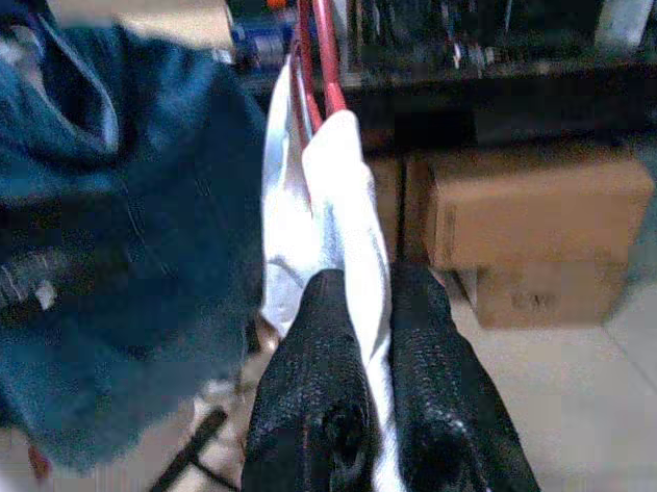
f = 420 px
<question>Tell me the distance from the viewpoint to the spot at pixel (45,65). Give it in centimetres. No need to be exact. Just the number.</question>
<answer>28</answer>
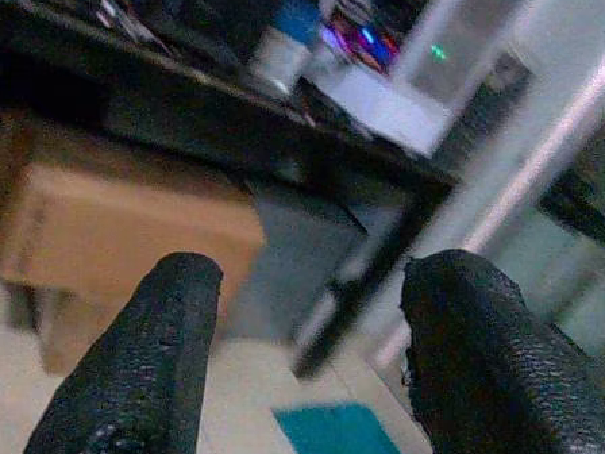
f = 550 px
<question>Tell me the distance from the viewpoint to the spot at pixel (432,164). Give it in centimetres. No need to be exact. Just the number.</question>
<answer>119</answer>
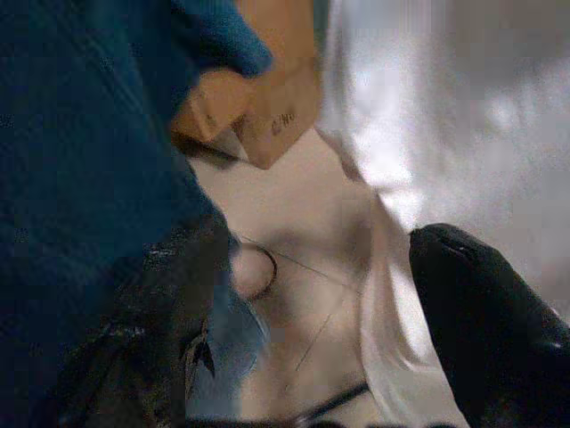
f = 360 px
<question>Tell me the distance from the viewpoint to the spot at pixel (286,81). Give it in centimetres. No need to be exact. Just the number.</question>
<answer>93</answer>
